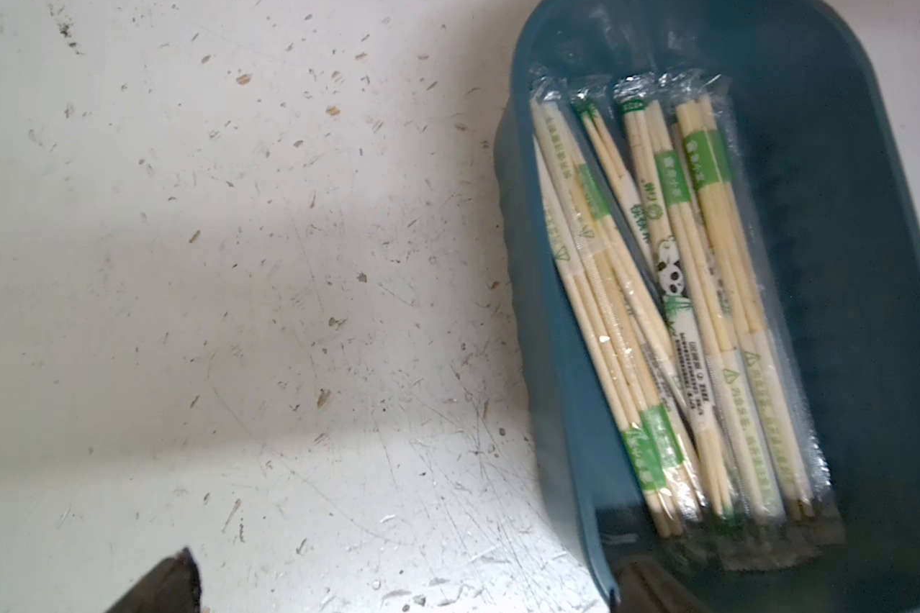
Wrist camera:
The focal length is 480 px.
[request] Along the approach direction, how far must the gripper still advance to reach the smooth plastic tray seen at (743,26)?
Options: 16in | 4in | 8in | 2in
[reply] 8in
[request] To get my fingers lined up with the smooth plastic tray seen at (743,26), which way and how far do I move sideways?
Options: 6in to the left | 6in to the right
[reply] 6in to the right
